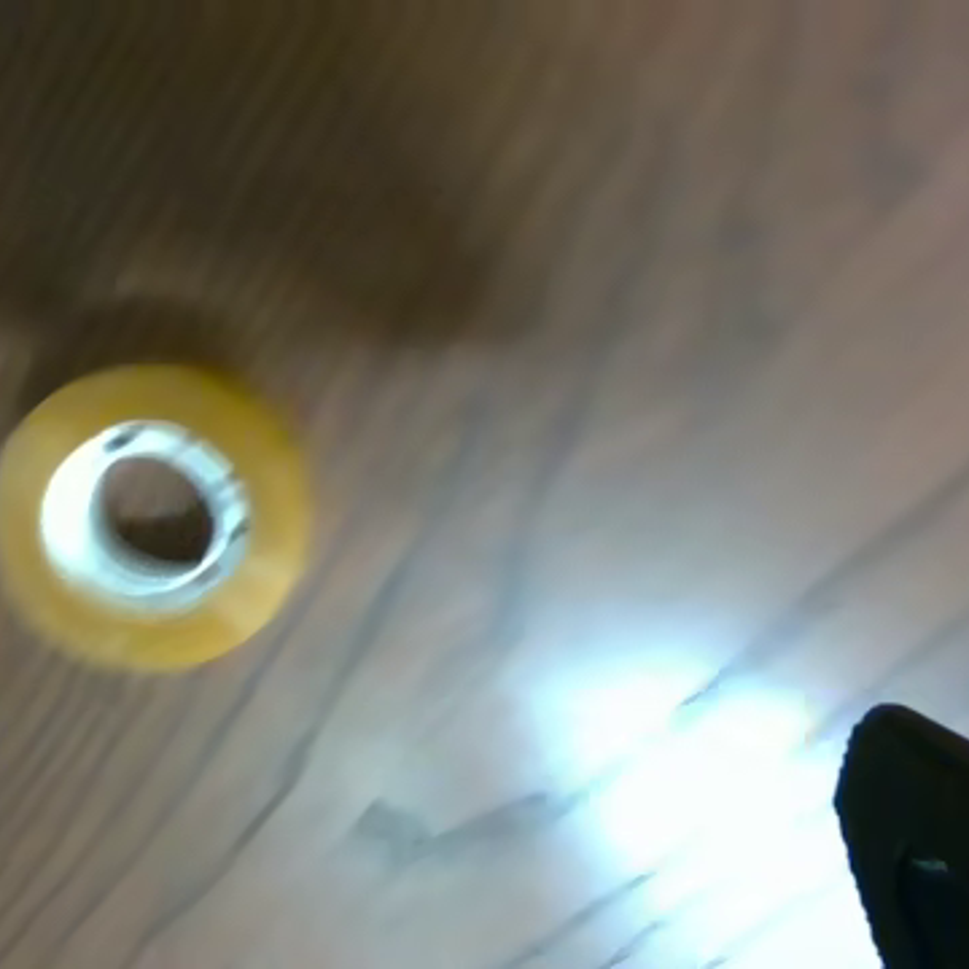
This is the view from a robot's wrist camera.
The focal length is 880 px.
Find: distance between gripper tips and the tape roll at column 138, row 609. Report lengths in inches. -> 3.0in.
